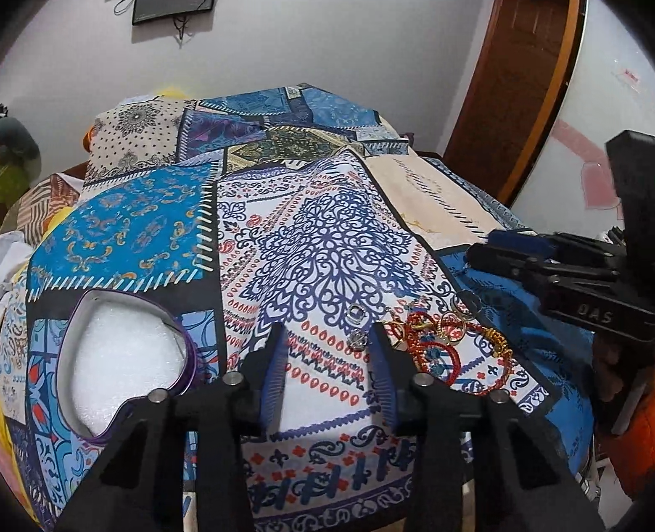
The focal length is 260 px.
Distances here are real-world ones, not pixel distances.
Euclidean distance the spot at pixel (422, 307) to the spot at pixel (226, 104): 0.68 m
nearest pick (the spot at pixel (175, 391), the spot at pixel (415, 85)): The spot at pixel (175, 391)
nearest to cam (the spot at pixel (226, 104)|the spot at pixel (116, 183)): The spot at pixel (116, 183)
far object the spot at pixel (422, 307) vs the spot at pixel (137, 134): The spot at pixel (137, 134)
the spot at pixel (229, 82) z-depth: 1.03 m
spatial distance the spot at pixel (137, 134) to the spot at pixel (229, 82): 0.97 m
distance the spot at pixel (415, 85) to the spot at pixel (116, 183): 1.88 m
